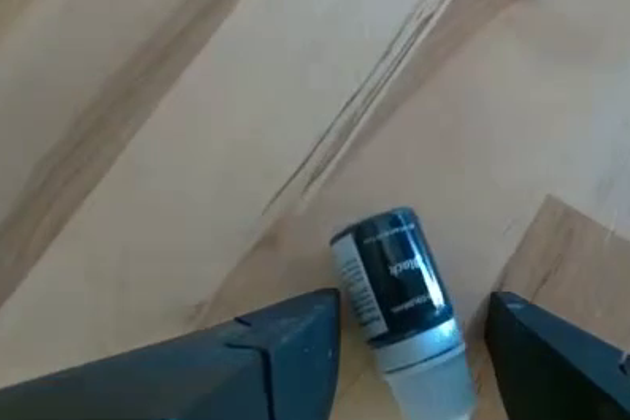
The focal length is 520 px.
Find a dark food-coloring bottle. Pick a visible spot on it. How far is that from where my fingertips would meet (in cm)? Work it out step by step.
Where the fingertips would meet: at (423, 310), depth ≈ 10.9 cm
Dark food-coloring bottle: at (392, 289), depth ≈ 8.6 cm
Forward = object depth − fingertip depth = 8.6 − 10.9 = -2.3 cm
Right of the fingertips ≈ -0.7 cm
Down from the fingertips ≈ -0.7 cm
Straight-line distance = √(forward² + right² + down²) = √((-2.3)² + (-0.7)² + (-0.7)²) = 2.5 cm
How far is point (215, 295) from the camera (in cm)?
10.3
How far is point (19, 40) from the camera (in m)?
0.113
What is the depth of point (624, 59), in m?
0.111
